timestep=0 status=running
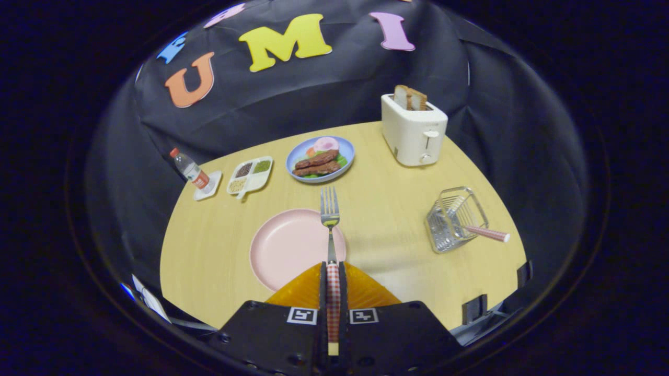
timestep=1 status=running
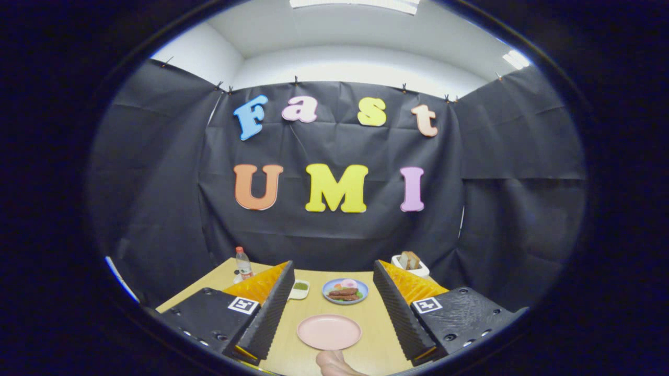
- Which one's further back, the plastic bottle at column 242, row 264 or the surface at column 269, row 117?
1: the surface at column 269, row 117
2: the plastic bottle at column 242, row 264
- 1
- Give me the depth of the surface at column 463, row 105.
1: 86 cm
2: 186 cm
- 1
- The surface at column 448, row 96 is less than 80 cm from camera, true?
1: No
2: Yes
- 1
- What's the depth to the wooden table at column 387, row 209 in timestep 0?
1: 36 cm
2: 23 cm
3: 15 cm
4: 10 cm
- 1
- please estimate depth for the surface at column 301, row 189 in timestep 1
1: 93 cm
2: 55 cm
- 1
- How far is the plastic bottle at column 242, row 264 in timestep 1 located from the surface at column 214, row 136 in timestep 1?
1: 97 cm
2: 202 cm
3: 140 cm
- 1
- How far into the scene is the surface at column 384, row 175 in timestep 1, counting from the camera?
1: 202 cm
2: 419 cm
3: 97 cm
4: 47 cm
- 3
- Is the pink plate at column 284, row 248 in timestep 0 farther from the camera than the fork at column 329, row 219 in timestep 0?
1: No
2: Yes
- 2
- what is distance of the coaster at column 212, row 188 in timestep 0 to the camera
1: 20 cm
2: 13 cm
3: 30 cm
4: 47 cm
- 4
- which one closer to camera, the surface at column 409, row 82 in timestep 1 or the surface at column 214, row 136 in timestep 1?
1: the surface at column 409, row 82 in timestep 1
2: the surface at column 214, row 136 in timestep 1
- 2
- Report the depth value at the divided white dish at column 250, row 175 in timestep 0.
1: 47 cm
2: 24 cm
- 1
